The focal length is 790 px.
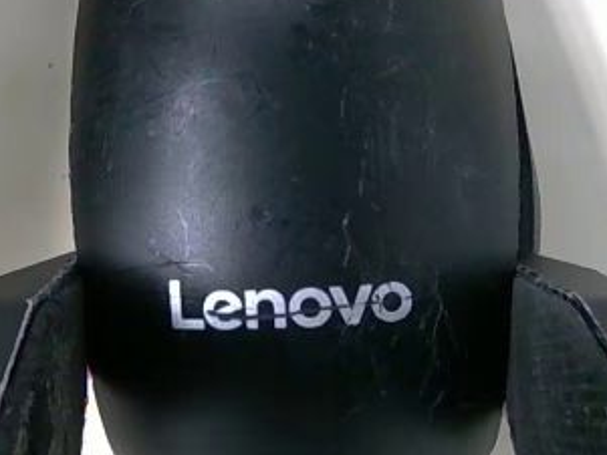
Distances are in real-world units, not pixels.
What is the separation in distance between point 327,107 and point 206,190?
1.6 centimetres

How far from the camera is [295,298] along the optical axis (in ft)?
0.267

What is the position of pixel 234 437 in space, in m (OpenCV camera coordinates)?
(-0.007, 0.022, 0.083)

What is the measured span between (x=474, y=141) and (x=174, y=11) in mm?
38

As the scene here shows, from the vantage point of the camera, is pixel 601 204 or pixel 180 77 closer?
pixel 180 77

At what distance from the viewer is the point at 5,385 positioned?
0.199 ft

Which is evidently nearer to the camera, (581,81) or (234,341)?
(234,341)

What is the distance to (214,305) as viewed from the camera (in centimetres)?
8.2

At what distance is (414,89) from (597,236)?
4.7 centimetres

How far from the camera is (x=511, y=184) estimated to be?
3.75 inches

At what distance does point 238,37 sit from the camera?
8.9cm

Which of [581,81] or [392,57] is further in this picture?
[581,81]

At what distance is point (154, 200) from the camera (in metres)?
0.085

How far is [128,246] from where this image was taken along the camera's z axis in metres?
0.085

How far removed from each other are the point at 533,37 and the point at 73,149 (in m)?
0.076

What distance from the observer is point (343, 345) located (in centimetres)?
8.2

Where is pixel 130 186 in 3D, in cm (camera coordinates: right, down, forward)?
(-1.9, -0.5, 8.6)

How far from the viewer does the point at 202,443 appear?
84mm

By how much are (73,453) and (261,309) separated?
2.5 cm

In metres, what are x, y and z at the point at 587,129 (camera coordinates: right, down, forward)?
(0.043, -0.015, 0.125)

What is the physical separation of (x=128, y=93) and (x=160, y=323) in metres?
0.027
